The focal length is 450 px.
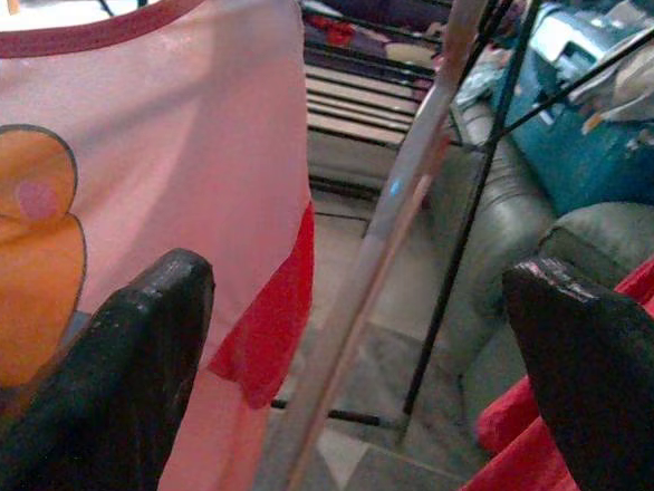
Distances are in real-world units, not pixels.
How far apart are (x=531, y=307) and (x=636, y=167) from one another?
65.7 cm

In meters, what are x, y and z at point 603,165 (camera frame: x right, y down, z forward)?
(0.407, -0.118, 0.656)

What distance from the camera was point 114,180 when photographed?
0.212 meters

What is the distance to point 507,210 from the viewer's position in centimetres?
79.3

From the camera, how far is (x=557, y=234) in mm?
637

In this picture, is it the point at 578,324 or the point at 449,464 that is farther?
the point at 449,464

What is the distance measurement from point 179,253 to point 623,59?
2.417 feet

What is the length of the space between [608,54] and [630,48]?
130 millimetres

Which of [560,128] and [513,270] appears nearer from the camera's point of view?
[513,270]

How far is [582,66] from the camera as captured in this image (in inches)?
30.02

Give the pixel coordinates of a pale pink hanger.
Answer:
[402,203]

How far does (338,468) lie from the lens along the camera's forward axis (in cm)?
78.8

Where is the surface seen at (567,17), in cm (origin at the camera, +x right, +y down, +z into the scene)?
(47.1, -44.7, 86.8)

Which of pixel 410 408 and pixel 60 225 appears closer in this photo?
pixel 60 225

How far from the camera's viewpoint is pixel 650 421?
0.061 metres

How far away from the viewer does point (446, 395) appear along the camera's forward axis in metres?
0.942

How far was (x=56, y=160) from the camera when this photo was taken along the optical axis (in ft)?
0.638

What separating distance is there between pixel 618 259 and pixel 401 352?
543 millimetres
